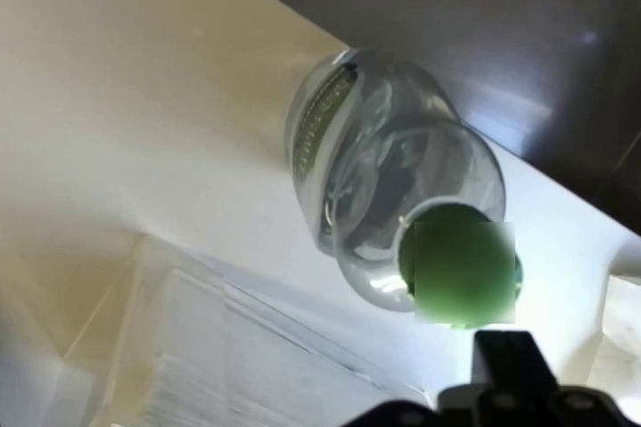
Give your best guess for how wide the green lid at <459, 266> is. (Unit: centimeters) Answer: 3.2 cm wide.
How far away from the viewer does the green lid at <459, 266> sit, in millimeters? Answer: Around 171 mm.
